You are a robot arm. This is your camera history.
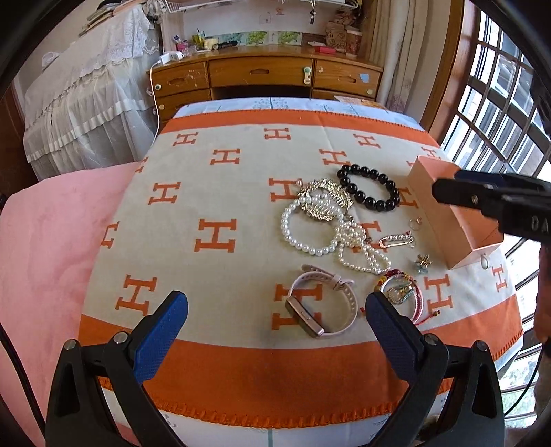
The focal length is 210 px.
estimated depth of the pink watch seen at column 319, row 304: 19.1 cm
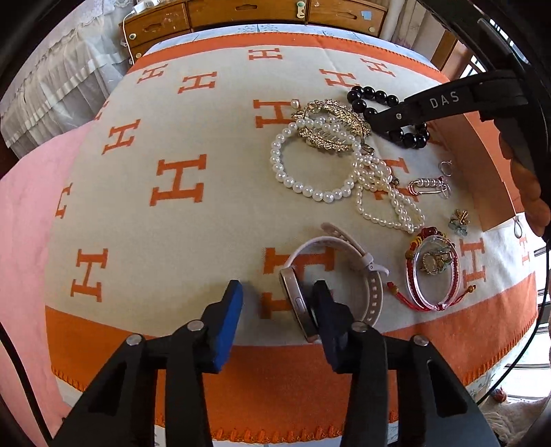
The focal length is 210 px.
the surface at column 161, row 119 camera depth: 17.4 cm
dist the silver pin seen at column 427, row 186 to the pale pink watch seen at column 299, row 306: 15.5 cm
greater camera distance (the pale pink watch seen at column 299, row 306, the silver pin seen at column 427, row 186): The silver pin
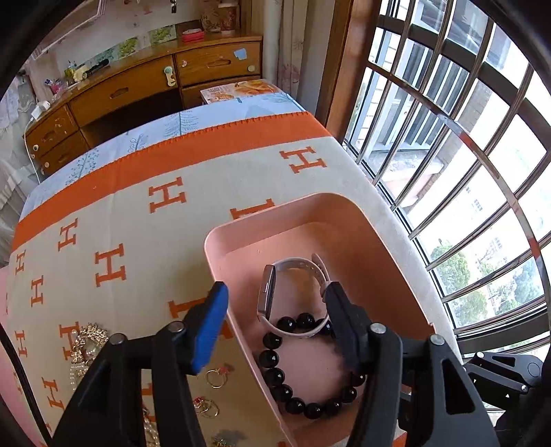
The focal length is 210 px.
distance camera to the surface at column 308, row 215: 19.7 cm
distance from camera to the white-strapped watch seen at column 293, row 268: 18.4 cm
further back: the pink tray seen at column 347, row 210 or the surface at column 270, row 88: The surface at column 270, row 88
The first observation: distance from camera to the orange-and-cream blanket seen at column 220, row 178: 28.5 cm
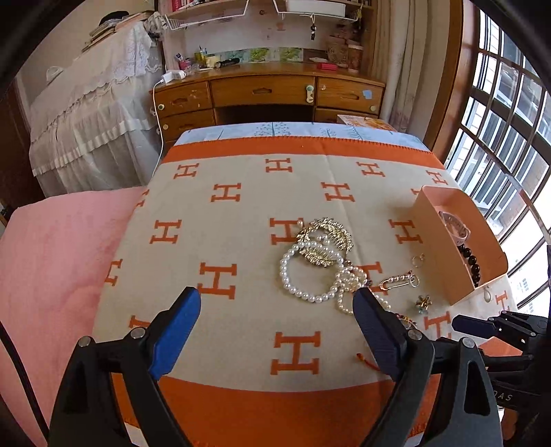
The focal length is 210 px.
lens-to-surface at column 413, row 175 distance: 35.2 cm
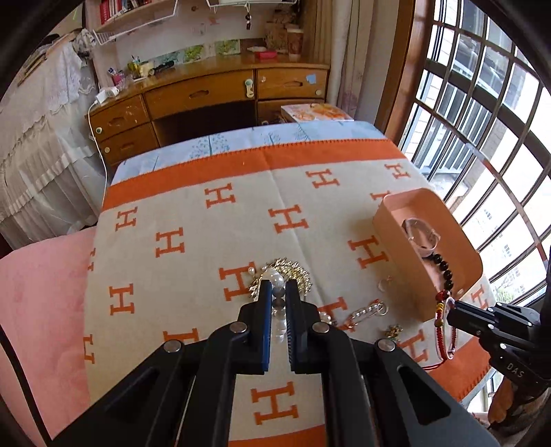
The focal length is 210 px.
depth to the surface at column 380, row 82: 64.1 cm
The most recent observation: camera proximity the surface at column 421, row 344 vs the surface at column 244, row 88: The surface at column 421, row 344
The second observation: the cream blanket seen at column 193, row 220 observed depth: 14.1 cm
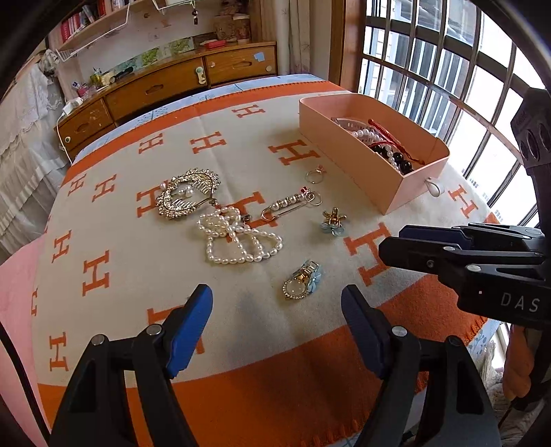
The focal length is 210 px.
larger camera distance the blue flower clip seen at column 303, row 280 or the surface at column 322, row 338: The blue flower clip seen at column 303, row 280
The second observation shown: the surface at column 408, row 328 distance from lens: 11.8 cm
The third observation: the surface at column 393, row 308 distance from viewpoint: 15.7 cm
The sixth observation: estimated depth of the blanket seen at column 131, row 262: 16.8 cm
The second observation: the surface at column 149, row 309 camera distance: 12.1 cm
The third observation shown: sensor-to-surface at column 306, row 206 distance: 18.1 cm
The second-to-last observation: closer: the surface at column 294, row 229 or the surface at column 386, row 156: The surface at column 294, row 229
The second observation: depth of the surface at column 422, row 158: 16.3 cm
